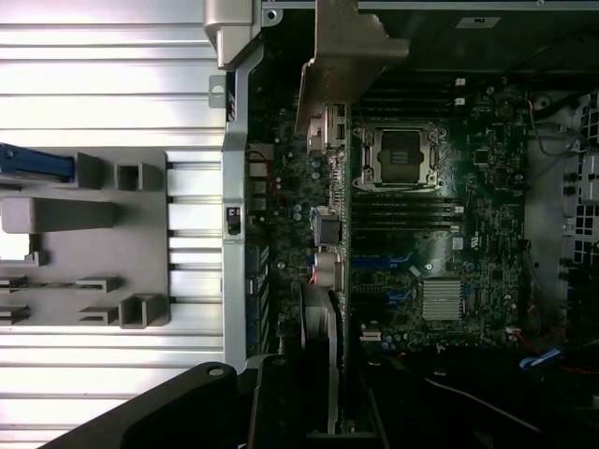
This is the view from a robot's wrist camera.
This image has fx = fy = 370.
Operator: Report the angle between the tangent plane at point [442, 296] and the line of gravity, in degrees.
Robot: 89 deg
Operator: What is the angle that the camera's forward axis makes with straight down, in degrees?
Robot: 3 deg
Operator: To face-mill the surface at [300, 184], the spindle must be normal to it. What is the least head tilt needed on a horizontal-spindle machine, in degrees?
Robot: 88 deg
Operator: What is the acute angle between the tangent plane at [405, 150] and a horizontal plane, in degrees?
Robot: 1 deg
